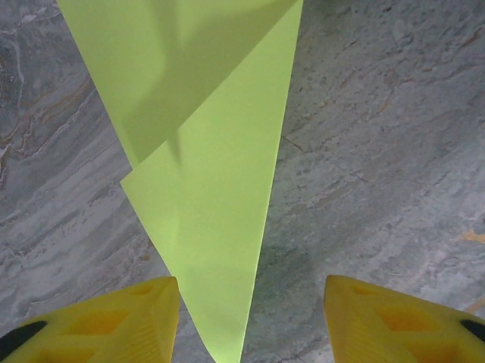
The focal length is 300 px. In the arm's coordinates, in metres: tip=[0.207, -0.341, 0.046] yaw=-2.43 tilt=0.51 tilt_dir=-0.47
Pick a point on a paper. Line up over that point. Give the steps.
Paper: pixel (191, 73)
Spot straight below the gripper: (264, 269)
Gap right in the image ≈ -0.029 m
Gap up in the image ≈ 0.081 m
Image right, in the arm's axes = (cos(yaw), sin(yaw)) = (cos(-2.43), sin(-2.43)) = (-0.757, -0.653)
Image up, in the arm's axes = (-sin(yaw), cos(yaw)) = (0.653, -0.757)
Move = gap right × image right + gap up × image up = -0.029 × (-0.757, -0.653) + 0.081 × (0.653, -0.757) = (0.075, -0.042) m
Target = tip + move = (0.207, -0.341) + (0.075, -0.042) = (0.282, -0.383) m
Length of the move = √(0.075² + (-0.042)²) = 0.086 m
Already lined up (within 0.02 m)? 0.086 ≥ 0.02, so no
